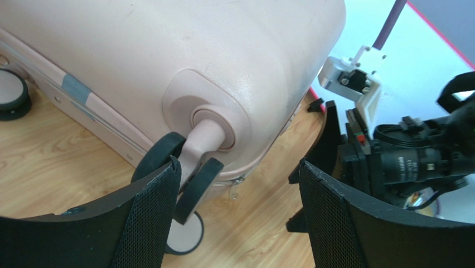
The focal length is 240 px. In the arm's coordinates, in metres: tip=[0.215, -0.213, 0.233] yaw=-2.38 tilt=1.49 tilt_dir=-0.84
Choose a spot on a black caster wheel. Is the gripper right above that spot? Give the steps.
Black caster wheel: pixel (167, 147)
Going straight down, the gripper lands at: (191, 231)
Error right in the image ≈ -0.045 m
Error up in the image ≈ 0.018 m
Image right, in the arm's axes = (cos(yaw), sin(yaw)) = (cos(-2.38), sin(-2.38)) = (-0.724, -0.690)
Image up, in the arm's axes = (-sin(yaw), cos(yaw)) = (0.690, -0.724)
Move = error right * image right + error up * image up = -0.045 * (-0.724, -0.690) + 0.018 * (0.690, -0.724) = (0.045, 0.018) m
Target = tip + move = (0.215, -0.213) + (0.045, 0.018) = (0.260, -0.195) m
Length of the move = sqrt(0.045^2 + 0.018^2) = 0.048 m
Lined up (within 0.02 m)? 0.048 >= 0.02, so no
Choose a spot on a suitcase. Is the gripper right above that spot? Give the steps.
Suitcase: pixel (192, 71)
Going straight down, the gripper lands at: (191, 231)
Error right in the image ≈ -0.039 m
Error up in the image ≈ 0.083 m
Image right, in the arm's axes = (cos(yaw), sin(yaw)) = (cos(-2.38), sin(-2.38)) = (-0.724, -0.690)
Image up, in the arm's axes = (-sin(yaw), cos(yaw)) = (0.690, -0.724)
Move = error right * image right + error up * image up = -0.039 * (-0.724, -0.690) + 0.083 * (0.690, -0.724) = (0.086, -0.033) m
Target = tip + move = (0.215, -0.213) + (0.086, -0.033) = (0.301, -0.246) m
Length of the move = sqrt(0.086^2 + (-0.033)^2) = 0.092 m
Lined up (within 0.02 m)? 0.092 >= 0.02, so no
